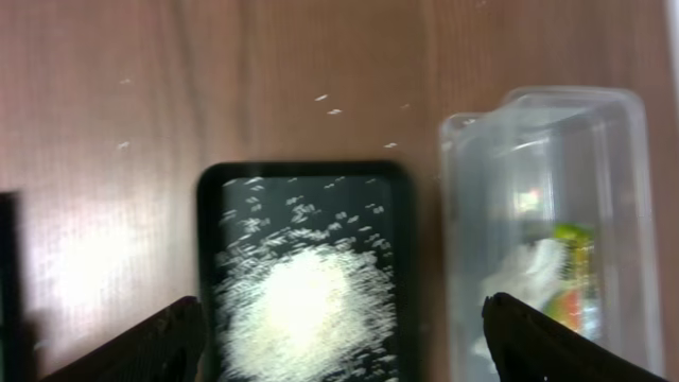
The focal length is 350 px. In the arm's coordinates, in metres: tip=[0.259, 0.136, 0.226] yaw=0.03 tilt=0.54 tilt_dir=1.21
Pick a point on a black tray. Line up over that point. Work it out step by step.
Black tray: pixel (341, 187)
Where the gripper would land: (284, 238)
Offset right in the picture ≈ 0.054 m
Offset up in the picture ≈ 0.049 m
Picture right, in the arm's axes = (cos(yaw), sin(yaw)) = (cos(0.03), sin(0.03)) = (1.000, 0.030)
Picture up, in the arm's axes = (-sin(yaw), cos(yaw)) = (-0.030, 1.000)
Move = offset right · picture right + offset up · picture up = 0.054 · (1.000, 0.030) + 0.049 · (-0.030, 1.000) = (0.053, 0.051) m
Goal = tip + move = (0.259, 0.136) + (0.053, 0.051) = (0.312, 0.187) m
Distance to move = √(0.053² + 0.051²) = 0.074 m
Lined up before moving (within 0.02 m)? 0.074 ≥ 0.02, so no
